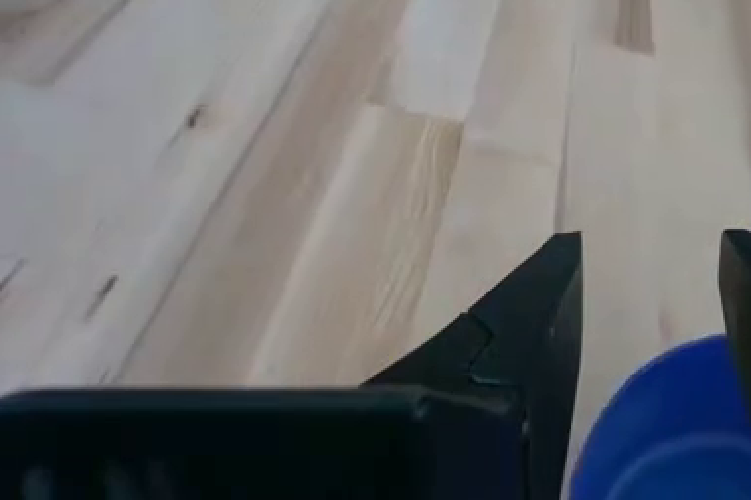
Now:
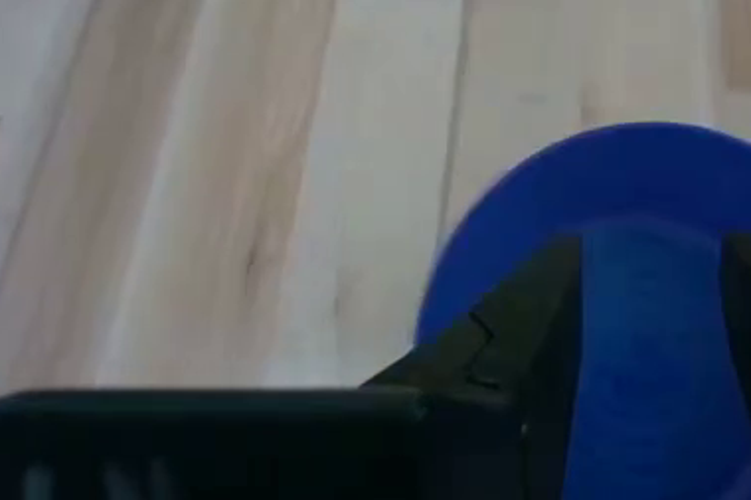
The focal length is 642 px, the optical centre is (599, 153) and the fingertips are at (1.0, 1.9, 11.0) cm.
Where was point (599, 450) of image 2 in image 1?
out of view
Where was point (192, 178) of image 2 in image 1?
[294, 355]
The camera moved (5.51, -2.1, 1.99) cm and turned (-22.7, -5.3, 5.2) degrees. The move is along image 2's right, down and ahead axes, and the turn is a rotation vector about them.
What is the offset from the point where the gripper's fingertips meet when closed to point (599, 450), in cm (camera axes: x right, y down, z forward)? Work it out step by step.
Same point in image 1: out of view, so can't triangulate
Depth: about 16.2 cm
Right of the camera = (x - centre x) * depth / focal length = (599 - 599) * 16.2 / 642 = 0.0 cm
Down from the camera = (y - centre y) * depth / focal length = (450 - 153) * 16.2 / 642 = 7.5 cm
Offset = (right, down, depth) - fingertips = (0.0, 7.5, 16.2) - (1.0, 1.9, 11.0) = (-1.0, 5.6, 5.2) cm
Between the fingers? no
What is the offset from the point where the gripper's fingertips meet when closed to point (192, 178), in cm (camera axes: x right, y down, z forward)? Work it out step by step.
Same point in image 1: (294, 355)
Lens distortion: small
Corrected for the turn = (294, 355) rotated by (22.7, 5.3, -5.2) degrees = (384, 114)
Parallax in x = 384 - 192 = 192 px
Pixels from centre = 384 - 599 = -215 px
Depth = (focal length * move right - pixels from centre * move ahead) / parallax = (642 * 5.51 - (-215) * 1.99) / 192 = (3537.42 - (-427.85)) / 192 = 3965.27 / 192 = 20.7 cm
Right of the camera: about -13.3 cm
Down from the camera: about 0.8 cm
Offset = (right, down, depth) - fingertips = (-13.3, 0.8, 20.7) - (1.0, 1.9, 11.0) = (-14.3, -1.1, 9.7) cm
Between the fingers? no
